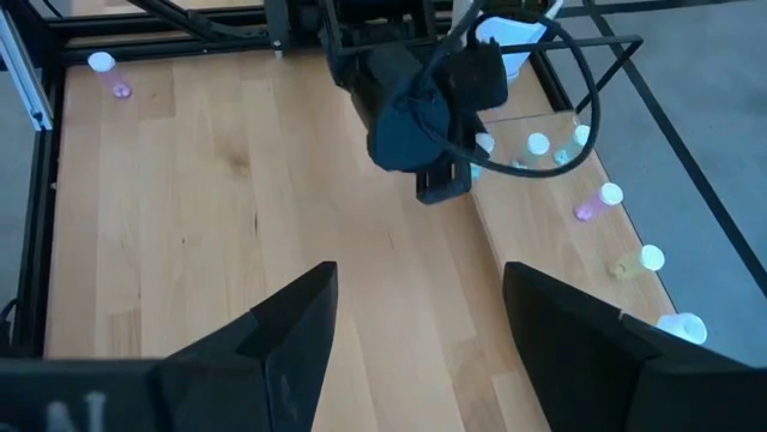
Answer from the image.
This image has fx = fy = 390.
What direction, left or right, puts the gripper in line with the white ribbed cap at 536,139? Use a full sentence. Relative to the gripper, the white ribbed cap at 536,139 is on the right.
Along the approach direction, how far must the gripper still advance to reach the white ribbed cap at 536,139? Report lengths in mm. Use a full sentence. The gripper's remaining advance to be level with the white ribbed cap at 536,139 is 371 mm.
